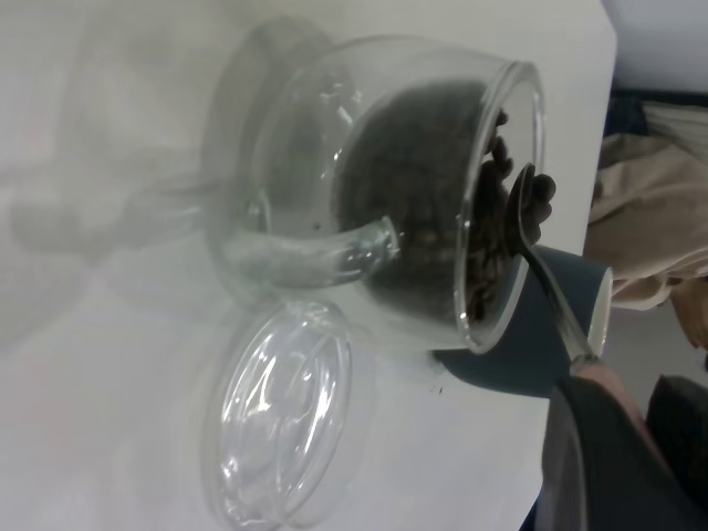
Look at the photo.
<question>I'm trying to tell which is farther from the camera, point column 33, row 197 or point column 602, row 73.</question>
<answer>Point column 602, row 73.</answer>
<question>Point column 33, row 197 is how far from point column 185, row 165? I need it in cm.</question>
<answer>4.9 cm.</answer>
<question>How far is point column 164, row 112 from where the picture was taken? I need it in cm.</question>
<answer>18.5 cm.</answer>
<question>Is point column 185, row 165 less than 10 cm out from the lens?</question>
<answer>Nope.</answer>
<question>Quick one: depth of point column 408, row 502? I need it in cm.</question>
<answer>42.8 cm.</answer>
<question>Depth reading at point column 191, row 246? I need it in cm.</question>
<answer>20.5 cm.</answer>
<question>Next, the distance between point column 602, row 73 and point column 408, row 502. I need it in cm.</question>
<answer>55.1 cm.</answer>
<question>Guess how far point column 154, row 437 is from the lens. I need it in cm.</question>
<answer>20.5 cm.</answer>
